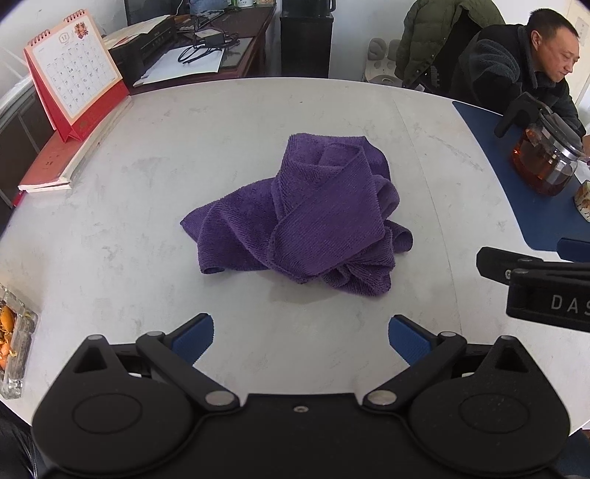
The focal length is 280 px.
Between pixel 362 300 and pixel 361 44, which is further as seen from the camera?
pixel 361 44

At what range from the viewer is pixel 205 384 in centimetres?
6.5

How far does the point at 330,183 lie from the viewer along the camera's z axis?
23.2 cm

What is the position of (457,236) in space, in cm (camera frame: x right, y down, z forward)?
(19.8, -2.2, 30.9)

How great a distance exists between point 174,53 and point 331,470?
3.378 ft

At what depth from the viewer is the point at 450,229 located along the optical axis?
31.3 centimetres

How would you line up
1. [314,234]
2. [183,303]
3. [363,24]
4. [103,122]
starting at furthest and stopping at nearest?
[363,24] > [103,122] > [183,303] > [314,234]

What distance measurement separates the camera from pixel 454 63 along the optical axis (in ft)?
3.06

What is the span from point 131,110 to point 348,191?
53.8 cm

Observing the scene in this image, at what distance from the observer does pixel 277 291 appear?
272 millimetres

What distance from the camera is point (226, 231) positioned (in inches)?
10.77

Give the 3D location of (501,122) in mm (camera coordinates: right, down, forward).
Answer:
(388, -254, 381)

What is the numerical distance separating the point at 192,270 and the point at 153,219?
9.9 cm

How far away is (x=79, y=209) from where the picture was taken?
0.32 meters

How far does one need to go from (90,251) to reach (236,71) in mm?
564

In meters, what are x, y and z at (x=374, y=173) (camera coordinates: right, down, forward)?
(0.094, -0.103, 0.334)

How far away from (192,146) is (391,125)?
1.082 feet

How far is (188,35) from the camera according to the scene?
0.77 m

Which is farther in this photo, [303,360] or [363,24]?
[363,24]

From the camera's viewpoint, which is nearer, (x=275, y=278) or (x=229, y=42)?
(x=275, y=278)

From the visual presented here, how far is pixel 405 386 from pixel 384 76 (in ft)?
6.96

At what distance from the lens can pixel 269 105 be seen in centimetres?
43.6

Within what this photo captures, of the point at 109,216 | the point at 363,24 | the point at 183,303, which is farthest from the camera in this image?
the point at 363,24
